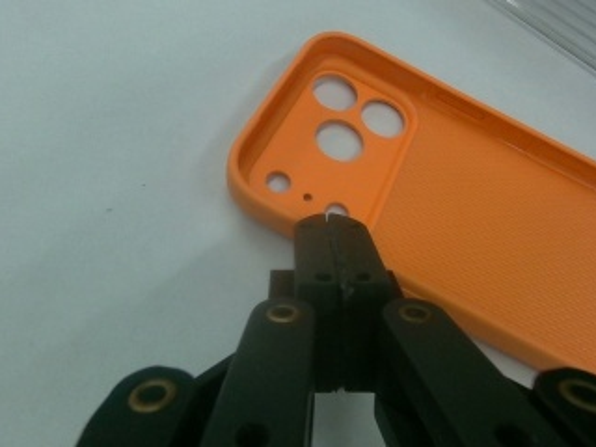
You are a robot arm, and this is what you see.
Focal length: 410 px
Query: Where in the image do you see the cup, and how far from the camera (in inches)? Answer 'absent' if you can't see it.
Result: absent
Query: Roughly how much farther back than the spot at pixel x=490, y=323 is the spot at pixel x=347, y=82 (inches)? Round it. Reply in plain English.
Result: I'd say 2 in.
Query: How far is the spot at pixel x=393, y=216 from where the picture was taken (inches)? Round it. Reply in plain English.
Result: The camera is 5 in from the spot at pixel x=393, y=216.
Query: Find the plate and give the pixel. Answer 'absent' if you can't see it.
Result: absent
